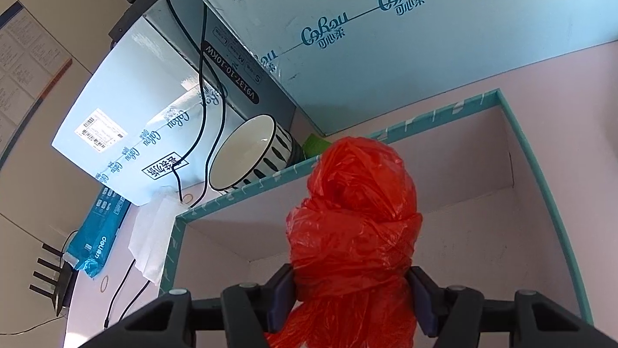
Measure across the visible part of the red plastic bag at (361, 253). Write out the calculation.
Real span ~ 4.8 cm
Endpoints: (289, 249), (412, 257)
Span in the image = sqrt((412 - 289)**2 + (257 - 249)**2) = 123 px
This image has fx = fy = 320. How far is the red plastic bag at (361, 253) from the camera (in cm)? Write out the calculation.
Distance from the camera = focal length * real span / span in the image = 320 * 4.8 / 123 = 12.5 cm
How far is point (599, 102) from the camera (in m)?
0.25
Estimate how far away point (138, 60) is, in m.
0.30
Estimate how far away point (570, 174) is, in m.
0.24
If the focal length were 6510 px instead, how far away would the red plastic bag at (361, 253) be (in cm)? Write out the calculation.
Distance from the camera = focal length * real span / span in the image = 6510 * 4.8 / 123 = 254.0 cm
